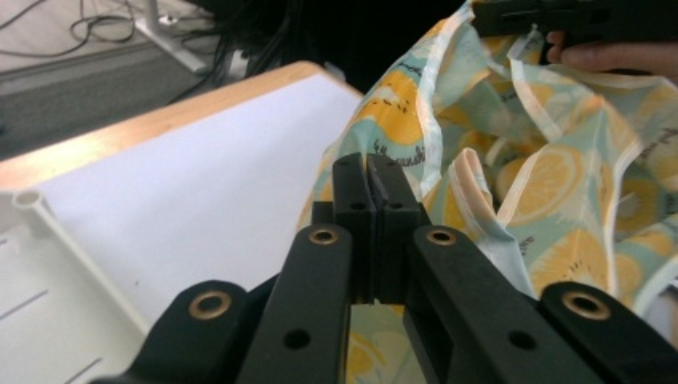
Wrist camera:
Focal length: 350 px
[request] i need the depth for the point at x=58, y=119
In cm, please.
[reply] around 116.7 cm
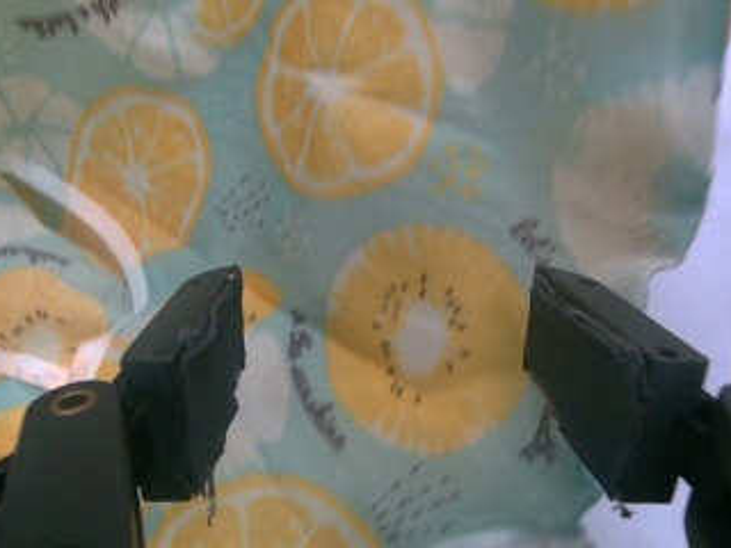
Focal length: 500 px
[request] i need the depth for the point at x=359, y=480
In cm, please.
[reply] around 10.9 cm
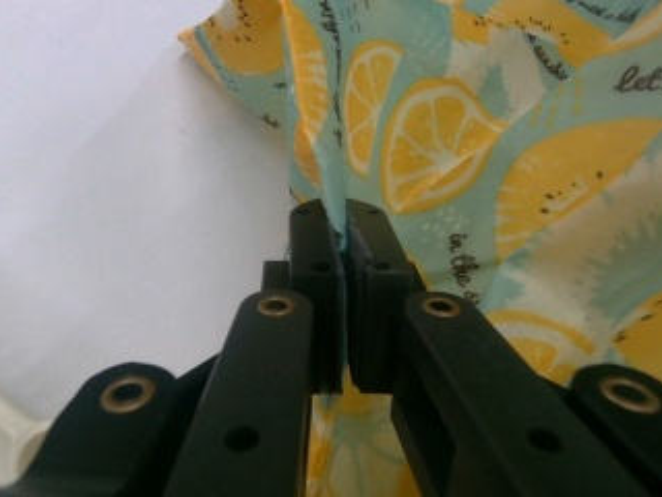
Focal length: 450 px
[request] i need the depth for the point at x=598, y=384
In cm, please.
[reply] around 6.3 cm
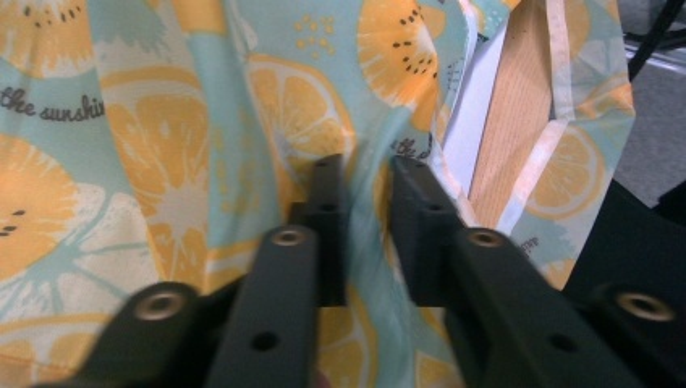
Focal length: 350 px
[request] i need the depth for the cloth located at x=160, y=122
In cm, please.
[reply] around 10.1 cm
